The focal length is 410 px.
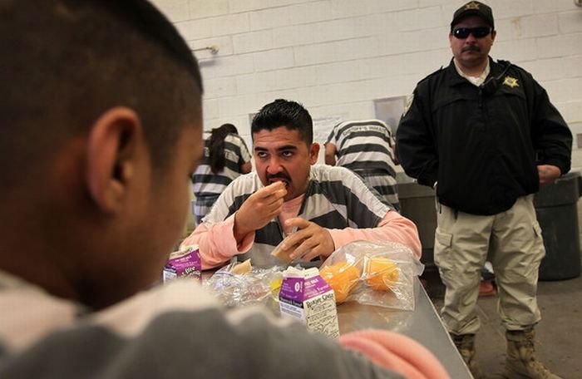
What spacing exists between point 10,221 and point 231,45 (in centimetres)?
363

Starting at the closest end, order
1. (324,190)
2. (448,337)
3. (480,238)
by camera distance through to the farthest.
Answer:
(448,337), (324,190), (480,238)

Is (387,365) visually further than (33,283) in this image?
Yes

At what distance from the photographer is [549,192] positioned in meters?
2.70

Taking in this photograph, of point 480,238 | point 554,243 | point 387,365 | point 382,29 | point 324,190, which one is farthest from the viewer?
point 382,29

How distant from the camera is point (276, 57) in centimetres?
356

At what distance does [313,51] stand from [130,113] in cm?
339

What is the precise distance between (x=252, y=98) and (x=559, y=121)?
95.0 inches

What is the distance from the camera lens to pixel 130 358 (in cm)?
25

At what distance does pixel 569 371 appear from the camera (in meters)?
1.83

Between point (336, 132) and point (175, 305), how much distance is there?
279cm

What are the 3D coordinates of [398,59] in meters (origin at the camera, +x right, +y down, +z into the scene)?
(0.89, -1.07, 3.37)

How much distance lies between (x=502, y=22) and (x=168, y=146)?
3574 mm

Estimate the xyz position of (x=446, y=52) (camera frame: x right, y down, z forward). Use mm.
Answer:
(1258, -1104, 3295)

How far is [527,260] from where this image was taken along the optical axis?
1874 mm

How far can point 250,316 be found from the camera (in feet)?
1.01

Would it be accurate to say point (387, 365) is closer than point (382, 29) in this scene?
Yes

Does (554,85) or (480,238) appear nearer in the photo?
(480,238)

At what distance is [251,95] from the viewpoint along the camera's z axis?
366cm

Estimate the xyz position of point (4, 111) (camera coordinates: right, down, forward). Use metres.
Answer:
(-0.20, -0.05, 0.28)

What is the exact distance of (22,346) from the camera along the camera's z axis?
0.81ft

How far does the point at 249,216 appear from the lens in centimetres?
123

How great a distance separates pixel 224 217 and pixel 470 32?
1404 mm
